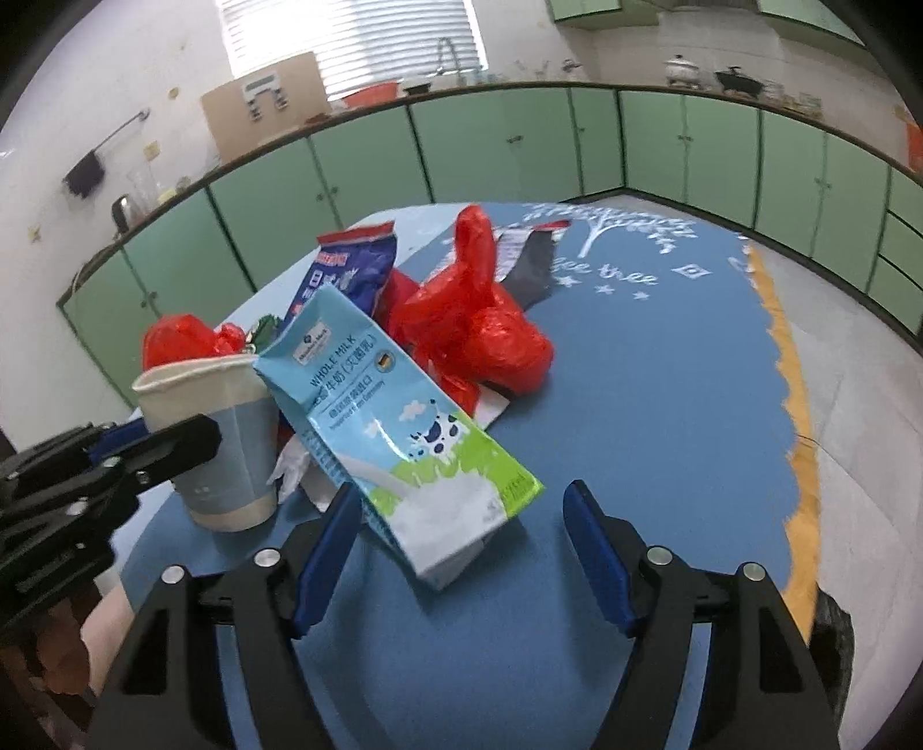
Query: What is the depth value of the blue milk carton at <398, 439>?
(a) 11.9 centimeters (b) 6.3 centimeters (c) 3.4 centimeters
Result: (a) 11.9 centimeters
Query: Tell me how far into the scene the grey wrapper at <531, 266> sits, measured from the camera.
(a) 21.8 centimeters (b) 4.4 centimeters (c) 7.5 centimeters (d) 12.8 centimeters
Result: (a) 21.8 centimeters
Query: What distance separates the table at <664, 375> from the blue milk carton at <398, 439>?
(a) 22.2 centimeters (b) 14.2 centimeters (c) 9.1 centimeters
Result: (b) 14.2 centimeters
